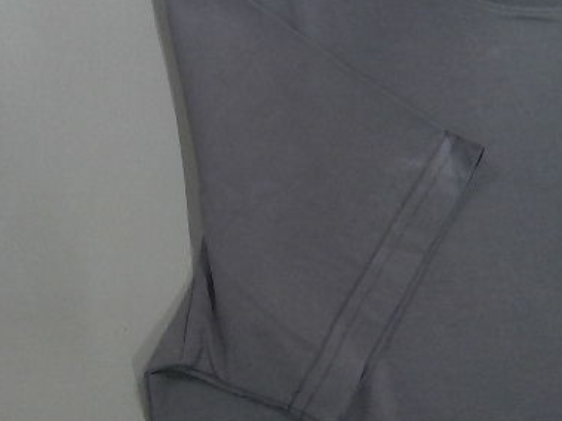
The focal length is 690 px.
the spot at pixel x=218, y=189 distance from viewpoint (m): 0.345
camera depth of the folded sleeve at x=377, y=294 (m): 0.341
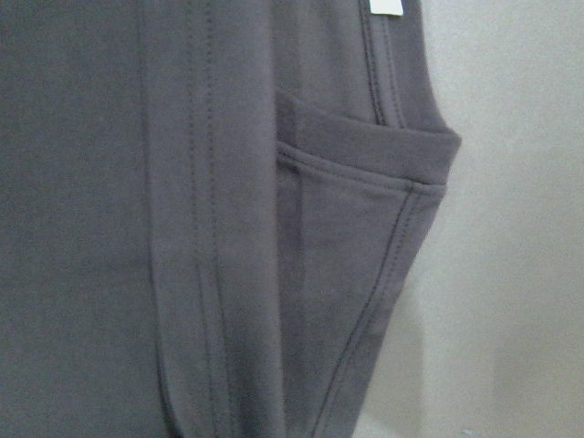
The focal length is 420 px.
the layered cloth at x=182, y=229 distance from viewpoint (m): 0.143
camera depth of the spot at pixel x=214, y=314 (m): 0.144
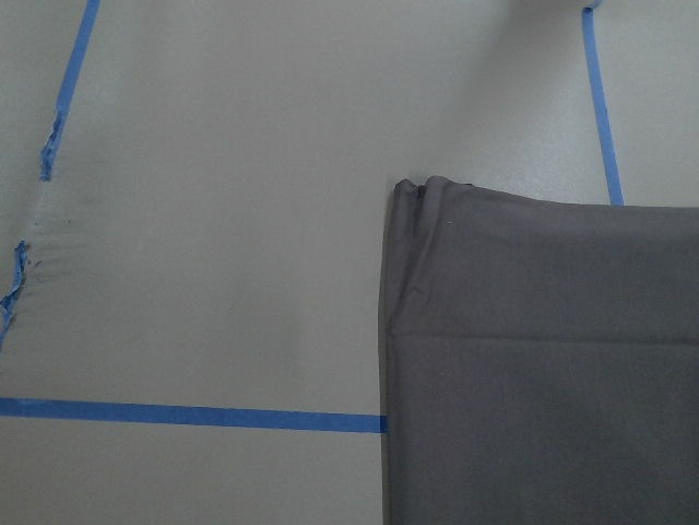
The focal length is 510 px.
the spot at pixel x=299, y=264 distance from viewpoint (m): 0.328
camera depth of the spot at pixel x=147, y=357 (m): 0.300
